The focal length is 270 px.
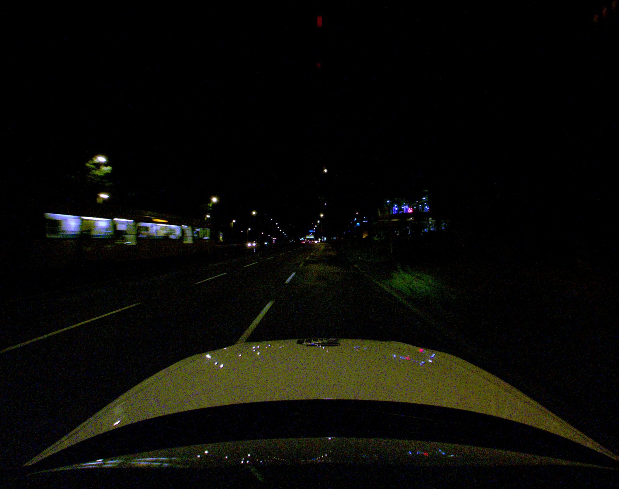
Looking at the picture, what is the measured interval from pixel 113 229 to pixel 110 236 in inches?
16.1

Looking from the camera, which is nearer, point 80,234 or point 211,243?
point 80,234

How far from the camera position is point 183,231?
901 inches

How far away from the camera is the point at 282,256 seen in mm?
24630

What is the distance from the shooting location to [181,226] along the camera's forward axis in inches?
897

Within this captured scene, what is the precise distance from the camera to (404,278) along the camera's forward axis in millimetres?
7563

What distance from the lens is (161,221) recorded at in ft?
66.9

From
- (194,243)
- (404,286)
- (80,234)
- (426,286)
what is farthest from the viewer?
(194,243)

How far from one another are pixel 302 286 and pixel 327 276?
8.57 ft

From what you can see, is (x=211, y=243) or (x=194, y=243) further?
(x=211, y=243)

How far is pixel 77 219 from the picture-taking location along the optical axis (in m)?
15.8

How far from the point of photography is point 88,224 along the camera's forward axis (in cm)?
1402

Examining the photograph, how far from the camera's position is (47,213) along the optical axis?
12.0 m

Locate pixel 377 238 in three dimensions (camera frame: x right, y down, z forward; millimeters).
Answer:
(13893, -1277, 53276)

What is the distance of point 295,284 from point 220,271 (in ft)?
18.8

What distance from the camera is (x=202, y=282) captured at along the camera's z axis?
1024cm

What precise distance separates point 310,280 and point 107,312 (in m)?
6.09

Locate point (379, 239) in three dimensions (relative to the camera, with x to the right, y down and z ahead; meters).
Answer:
(14.25, -0.94, 53.42)

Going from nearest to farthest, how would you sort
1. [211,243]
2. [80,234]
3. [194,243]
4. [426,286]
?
1. [426,286]
2. [80,234]
3. [194,243]
4. [211,243]

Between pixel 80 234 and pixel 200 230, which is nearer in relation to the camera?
pixel 80 234

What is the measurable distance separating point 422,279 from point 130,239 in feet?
56.6

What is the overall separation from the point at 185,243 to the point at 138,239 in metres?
5.70

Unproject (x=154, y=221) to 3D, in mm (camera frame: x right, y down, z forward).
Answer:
(-11001, -1619, 19318)
